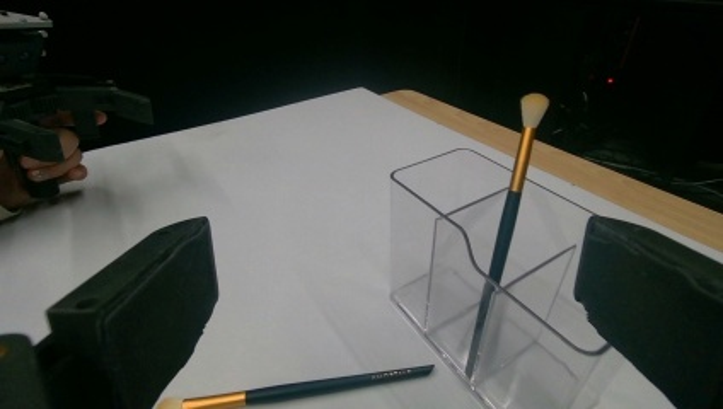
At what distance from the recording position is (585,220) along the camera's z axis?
17.9 centimetres

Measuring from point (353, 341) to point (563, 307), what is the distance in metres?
0.126

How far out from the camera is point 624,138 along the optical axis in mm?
1718

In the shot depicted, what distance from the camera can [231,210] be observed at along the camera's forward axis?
36.7cm

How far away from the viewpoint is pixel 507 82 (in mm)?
1551

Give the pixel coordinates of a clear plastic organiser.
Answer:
[490,282]

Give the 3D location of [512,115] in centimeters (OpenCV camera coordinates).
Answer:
(65.3, -38.5, 159.3)

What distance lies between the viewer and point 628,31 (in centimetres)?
159.4

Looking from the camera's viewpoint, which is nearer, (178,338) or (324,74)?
(178,338)

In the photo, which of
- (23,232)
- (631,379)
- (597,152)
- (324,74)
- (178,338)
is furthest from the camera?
(597,152)

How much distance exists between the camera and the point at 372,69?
1289mm

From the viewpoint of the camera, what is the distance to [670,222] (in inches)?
13.93

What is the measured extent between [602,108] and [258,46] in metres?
1.606

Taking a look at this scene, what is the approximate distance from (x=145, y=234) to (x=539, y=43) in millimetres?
1524

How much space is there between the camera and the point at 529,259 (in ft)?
0.700

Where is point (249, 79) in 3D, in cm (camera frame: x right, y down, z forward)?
(-30.7, -34.6, 102.3)

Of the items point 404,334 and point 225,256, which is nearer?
point 404,334

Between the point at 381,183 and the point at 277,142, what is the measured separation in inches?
6.63
